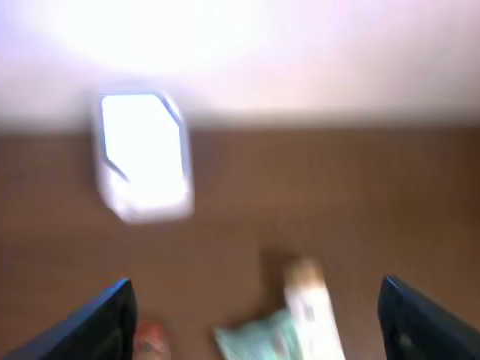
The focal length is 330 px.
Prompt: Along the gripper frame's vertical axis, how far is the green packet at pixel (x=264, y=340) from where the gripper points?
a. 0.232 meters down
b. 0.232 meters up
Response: a.

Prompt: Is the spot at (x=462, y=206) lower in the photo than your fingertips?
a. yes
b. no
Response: b.

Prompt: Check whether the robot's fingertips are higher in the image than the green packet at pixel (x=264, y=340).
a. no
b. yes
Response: b.

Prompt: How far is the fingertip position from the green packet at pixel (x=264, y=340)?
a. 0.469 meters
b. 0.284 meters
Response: b.

